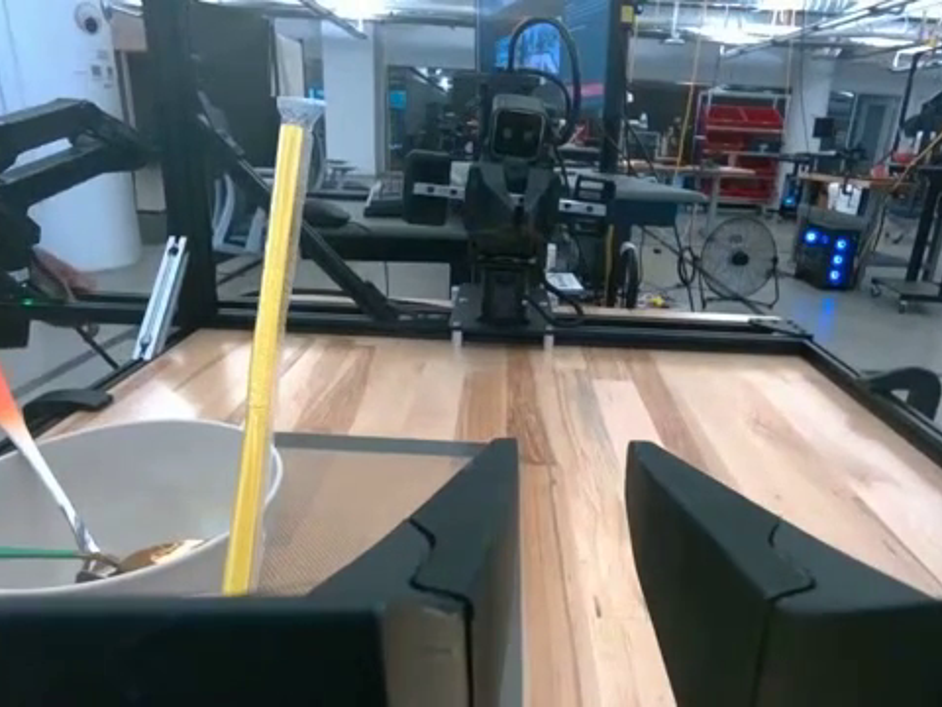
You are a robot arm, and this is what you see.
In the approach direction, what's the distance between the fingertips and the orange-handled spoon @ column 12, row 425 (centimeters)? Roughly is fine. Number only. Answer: 20
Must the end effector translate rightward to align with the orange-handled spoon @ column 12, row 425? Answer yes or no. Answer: No
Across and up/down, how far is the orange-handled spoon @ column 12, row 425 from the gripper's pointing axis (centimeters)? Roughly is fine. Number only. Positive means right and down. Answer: [-27, 9]
